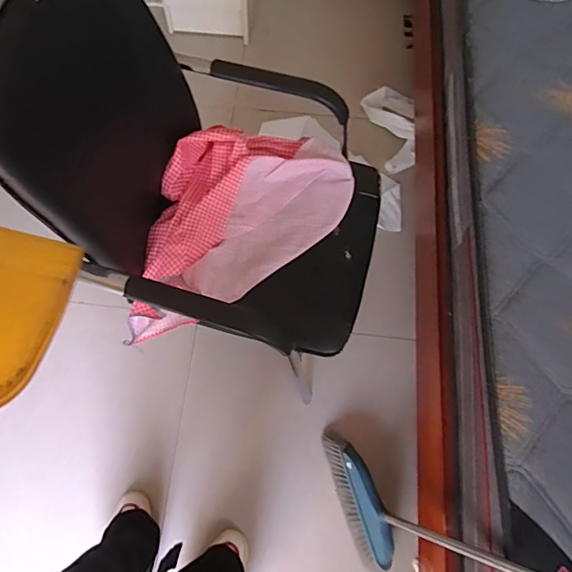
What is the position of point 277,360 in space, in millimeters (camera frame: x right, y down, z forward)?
(-26, 209, 1343)

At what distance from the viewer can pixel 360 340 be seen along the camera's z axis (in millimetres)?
1334

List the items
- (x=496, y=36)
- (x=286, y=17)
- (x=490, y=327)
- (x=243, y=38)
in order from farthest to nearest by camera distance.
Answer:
(x=286, y=17) > (x=243, y=38) > (x=496, y=36) > (x=490, y=327)

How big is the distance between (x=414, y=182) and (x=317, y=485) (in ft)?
2.986

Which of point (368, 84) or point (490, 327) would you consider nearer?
point (490, 327)

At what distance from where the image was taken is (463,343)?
1.035m

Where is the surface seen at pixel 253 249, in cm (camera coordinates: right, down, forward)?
(-7.3, -8.1, 103.1)

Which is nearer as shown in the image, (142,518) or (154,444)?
(142,518)

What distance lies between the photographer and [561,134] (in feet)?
3.560

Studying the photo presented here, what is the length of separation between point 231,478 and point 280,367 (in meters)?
0.320

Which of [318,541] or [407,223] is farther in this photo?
[407,223]

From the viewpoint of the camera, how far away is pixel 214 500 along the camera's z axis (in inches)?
49.14

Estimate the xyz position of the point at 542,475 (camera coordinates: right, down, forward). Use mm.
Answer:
(425, 314, 836)

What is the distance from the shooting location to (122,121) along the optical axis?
877mm

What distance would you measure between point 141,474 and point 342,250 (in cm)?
82.0

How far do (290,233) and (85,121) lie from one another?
47.7 cm

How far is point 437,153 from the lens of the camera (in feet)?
4.240

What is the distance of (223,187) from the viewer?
3.361 ft

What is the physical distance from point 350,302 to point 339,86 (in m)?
1.087

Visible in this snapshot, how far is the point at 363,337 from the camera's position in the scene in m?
1.340

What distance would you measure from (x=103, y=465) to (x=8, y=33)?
43.88 inches

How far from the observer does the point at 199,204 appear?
3.304 ft

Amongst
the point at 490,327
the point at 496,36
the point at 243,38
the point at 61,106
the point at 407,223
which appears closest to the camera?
the point at 61,106
